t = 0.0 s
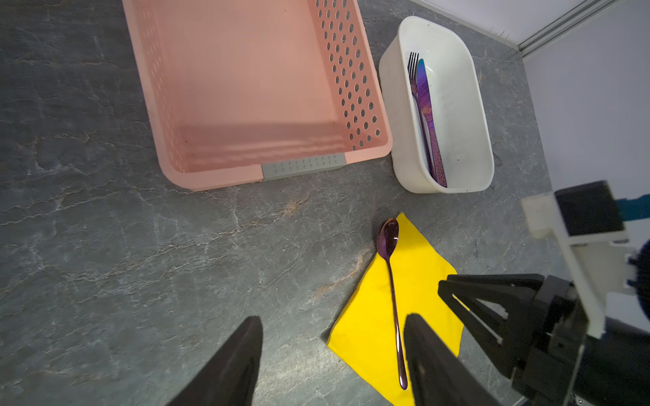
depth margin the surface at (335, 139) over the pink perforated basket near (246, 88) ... 43 mm
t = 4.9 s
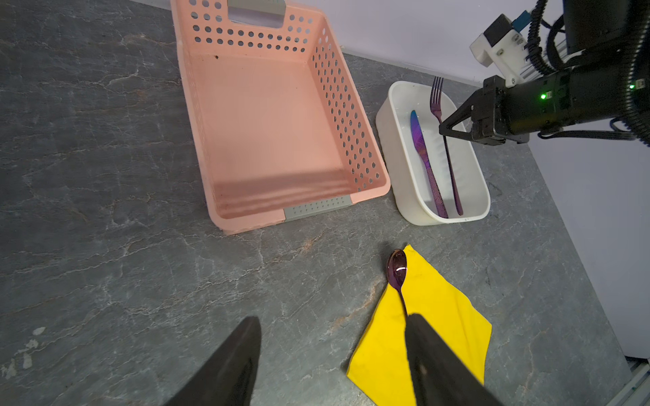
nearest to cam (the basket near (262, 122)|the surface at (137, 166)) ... The surface at (137, 166)
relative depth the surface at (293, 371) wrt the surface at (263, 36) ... -94 mm
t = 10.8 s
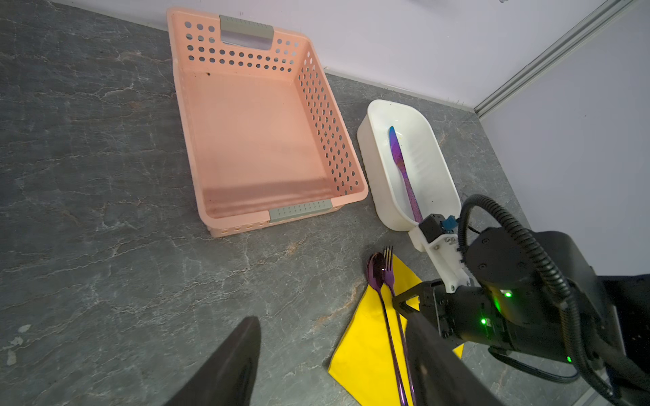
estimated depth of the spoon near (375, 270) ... 358 mm
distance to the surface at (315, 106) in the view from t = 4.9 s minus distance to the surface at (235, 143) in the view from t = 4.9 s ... 75 mm
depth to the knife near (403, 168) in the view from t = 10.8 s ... 481 mm
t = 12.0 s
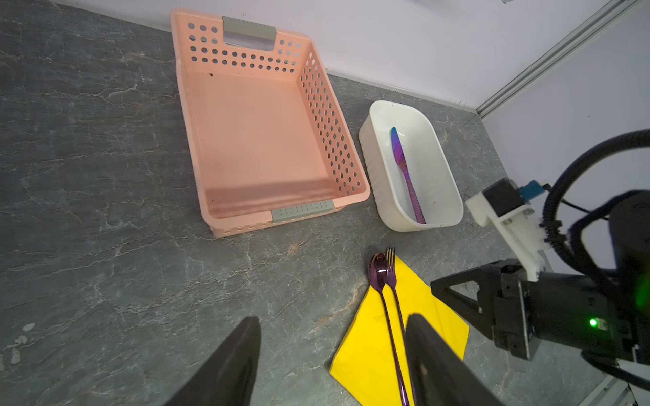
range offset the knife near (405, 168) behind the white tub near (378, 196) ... 68 mm
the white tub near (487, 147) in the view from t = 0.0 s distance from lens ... 366 mm
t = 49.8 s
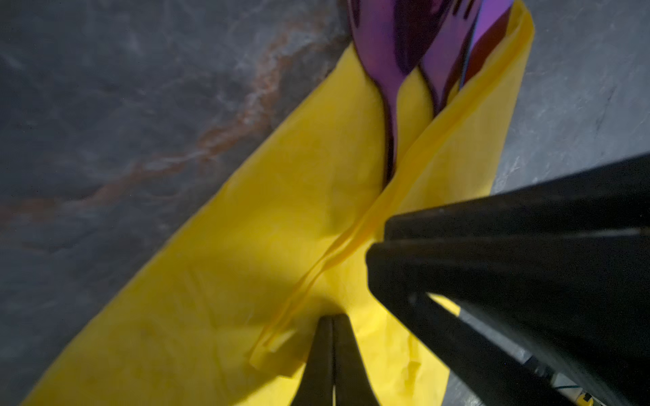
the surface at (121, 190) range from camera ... 55 mm
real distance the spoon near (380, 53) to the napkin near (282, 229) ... 60 mm
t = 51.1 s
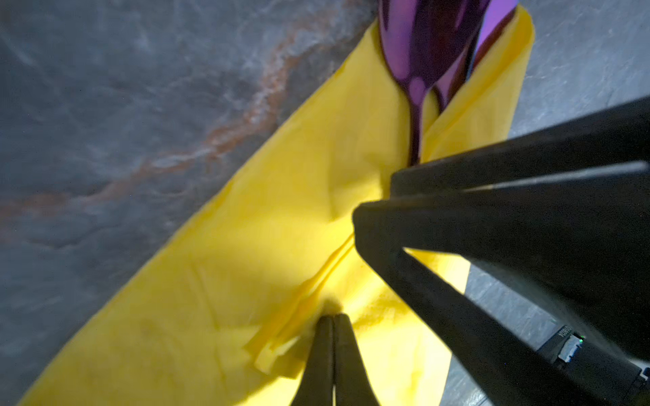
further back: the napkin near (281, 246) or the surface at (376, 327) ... The surface at (376, 327)
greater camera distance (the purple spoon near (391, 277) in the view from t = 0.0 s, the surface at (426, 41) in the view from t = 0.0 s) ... The surface at (426, 41) in the view from t = 0.0 s
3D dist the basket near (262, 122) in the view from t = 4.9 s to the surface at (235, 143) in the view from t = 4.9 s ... 55 mm
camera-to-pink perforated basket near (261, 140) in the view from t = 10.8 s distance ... 374 mm
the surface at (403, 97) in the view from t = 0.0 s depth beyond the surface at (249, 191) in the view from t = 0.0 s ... 56 mm
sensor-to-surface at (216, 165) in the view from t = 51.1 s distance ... 63 mm
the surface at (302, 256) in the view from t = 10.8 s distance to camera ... 334 mm
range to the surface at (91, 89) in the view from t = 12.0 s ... 302 mm
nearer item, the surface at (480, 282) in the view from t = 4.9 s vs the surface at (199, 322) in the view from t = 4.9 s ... The surface at (199, 322) in the view from t = 4.9 s
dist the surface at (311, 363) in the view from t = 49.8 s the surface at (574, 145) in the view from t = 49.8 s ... 216 mm
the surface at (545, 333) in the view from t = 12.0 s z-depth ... 196 mm
